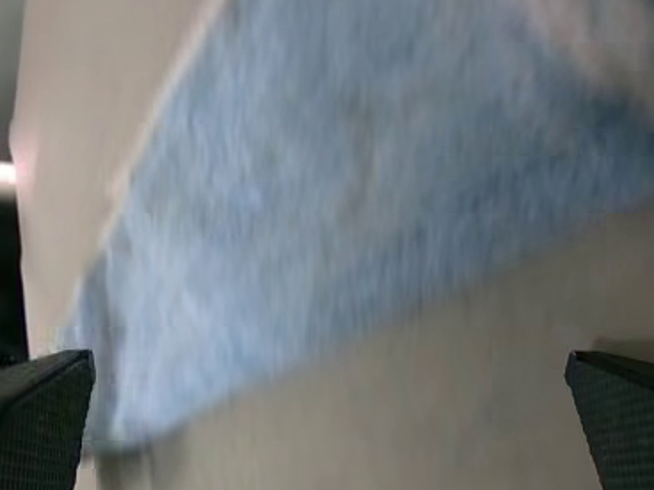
Prompt: The spot at (574, 370) is how far from the camera in millimetres?
Response: 95 millimeters

Prompt: The spot at (459, 302) from the spot at (125, 313), distance in millimetres?
Response: 213 millimeters

Prompt: whats closer to the camera the spot at (89, 279) or the spot at (459, 302)
Response: the spot at (459, 302)

